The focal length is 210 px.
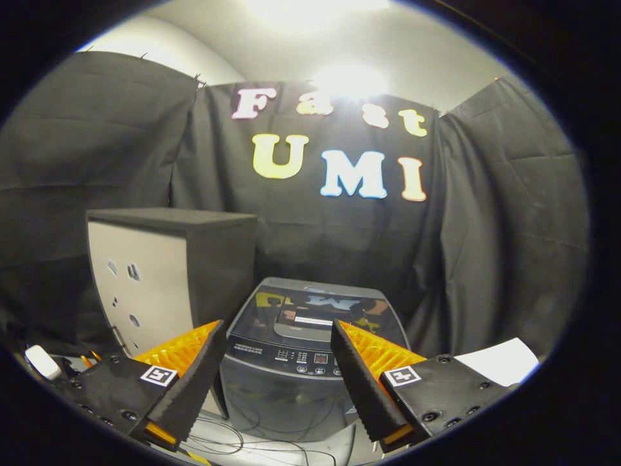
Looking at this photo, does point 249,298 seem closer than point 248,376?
No

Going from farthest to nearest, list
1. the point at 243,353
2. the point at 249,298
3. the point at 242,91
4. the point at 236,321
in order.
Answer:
1. the point at 242,91
2. the point at 249,298
3. the point at 236,321
4. the point at 243,353

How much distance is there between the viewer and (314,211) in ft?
3.626

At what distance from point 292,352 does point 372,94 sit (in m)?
1.596

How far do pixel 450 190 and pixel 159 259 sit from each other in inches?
51.61

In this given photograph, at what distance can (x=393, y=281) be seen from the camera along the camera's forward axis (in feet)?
3.696

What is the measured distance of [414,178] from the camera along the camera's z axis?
107.5 cm

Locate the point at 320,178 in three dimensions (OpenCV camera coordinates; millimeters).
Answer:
(60, -337, 1106)

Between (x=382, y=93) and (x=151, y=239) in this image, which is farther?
(x=382, y=93)

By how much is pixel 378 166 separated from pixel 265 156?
2.086 ft

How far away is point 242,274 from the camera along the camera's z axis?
0.479 metres

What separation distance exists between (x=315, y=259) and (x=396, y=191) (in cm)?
62.1

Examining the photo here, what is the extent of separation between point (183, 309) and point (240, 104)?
1.317 m

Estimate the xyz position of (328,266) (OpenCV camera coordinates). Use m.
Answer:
(0.101, 0.202, 1.100)

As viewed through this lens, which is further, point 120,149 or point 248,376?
point 120,149

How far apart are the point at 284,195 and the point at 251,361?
0.952 m

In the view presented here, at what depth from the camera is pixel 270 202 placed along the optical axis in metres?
1.101

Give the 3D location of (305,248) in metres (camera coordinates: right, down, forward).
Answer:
(-0.025, 0.092, 1.100)

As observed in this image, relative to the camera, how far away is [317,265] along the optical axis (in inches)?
43.32

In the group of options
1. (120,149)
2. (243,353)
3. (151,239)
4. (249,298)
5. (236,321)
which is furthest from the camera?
(120,149)

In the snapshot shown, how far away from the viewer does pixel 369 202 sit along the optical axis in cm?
108.2

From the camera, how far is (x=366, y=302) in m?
0.518

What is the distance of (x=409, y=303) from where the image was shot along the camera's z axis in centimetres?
117.2
